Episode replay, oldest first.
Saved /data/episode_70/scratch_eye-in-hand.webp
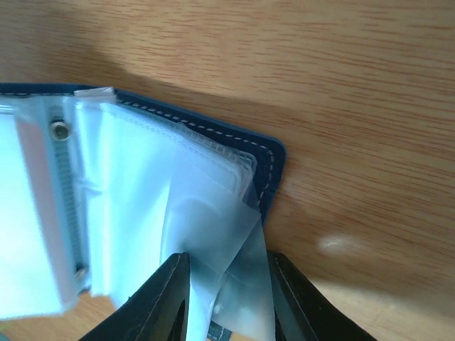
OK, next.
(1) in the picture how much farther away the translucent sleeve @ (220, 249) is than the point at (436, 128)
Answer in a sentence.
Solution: The depth of the translucent sleeve @ (220, 249) exceeds that of the point at (436, 128) by 2.7cm.
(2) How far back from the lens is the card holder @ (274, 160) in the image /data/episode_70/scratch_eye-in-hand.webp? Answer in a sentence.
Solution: The distance between the lens and the card holder @ (274, 160) in the image /data/episode_70/scratch_eye-in-hand.webp is 8.0cm.
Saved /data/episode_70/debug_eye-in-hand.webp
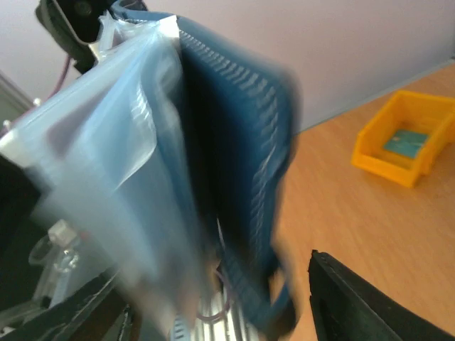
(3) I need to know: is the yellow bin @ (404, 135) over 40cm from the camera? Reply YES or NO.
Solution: YES
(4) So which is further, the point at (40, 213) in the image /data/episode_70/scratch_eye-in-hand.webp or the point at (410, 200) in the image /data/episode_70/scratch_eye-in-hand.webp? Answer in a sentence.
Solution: Depth comparison of the point at (40, 213) in the image /data/episode_70/scratch_eye-in-hand.webp and the point at (410, 200) in the image /data/episode_70/scratch_eye-in-hand.webp: the farther is the point at (40, 213) in the image /data/episode_70/scratch_eye-in-hand.webp.
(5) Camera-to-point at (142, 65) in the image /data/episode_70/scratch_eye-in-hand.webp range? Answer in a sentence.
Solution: The scene depth at the point at (142, 65) in the image /data/episode_70/scratch_eye-in-hand.webp is 9.0cm.
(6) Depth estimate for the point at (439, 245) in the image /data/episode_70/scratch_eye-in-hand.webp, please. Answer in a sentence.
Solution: The distance between the lens and the point at (439, 245) in the image /data/episode_70/scratch_eye-in-hand.webp is 7.0cm.
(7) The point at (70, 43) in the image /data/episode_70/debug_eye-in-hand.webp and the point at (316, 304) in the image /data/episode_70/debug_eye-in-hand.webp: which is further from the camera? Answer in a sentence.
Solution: Between the point at (70, 43) in the image /data/episode_70/debug_eye-in-hand.webp and the point at (316, 304) in the image /data/episode_70/debug_eye-in-hand.webp, the object deeper in the scene is the point at (70, 43) in the image /data/episode_70/debug_eye-in-hand.webp.
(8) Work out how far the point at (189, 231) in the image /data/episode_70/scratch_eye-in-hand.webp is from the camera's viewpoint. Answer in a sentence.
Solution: The camera is separated from the point at (189, 231) in the image /data/episode_70/scratch_eye-in-hand.webp by 9.1cm.
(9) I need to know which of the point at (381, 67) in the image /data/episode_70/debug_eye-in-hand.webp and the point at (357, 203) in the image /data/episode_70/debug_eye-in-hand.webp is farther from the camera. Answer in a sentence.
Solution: Ranking the point at (381, 67) in the image /data/episode_70/debug_eye-in-hand.webp and the point at (357, 203) in the image /data/episode_70/debug_eye-in-hand.webp by depth, the farther comes out as the point at (381, 67) in the image /data/episode_70/debug_eye-in-hand.webp.
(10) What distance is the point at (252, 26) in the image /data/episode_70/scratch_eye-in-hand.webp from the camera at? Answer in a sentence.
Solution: In camera coordinates, the point at (252, 26) in the image /data/episode_70/scratch_eye-in-hand.webp has a depth of 7.0cm.
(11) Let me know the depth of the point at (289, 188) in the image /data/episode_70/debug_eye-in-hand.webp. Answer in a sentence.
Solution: In camera coordinates, the point at (289, 188) in the image /data/episode_70/debug_eye-in-hand.webp has a depth of 63.8cm.
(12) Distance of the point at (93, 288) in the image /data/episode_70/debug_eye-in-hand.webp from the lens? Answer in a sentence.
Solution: The estimated depth of the point at (93, 288) in the image /data/episode_70/debug_eye-in-hand.webp from the camera is 6.8cm.
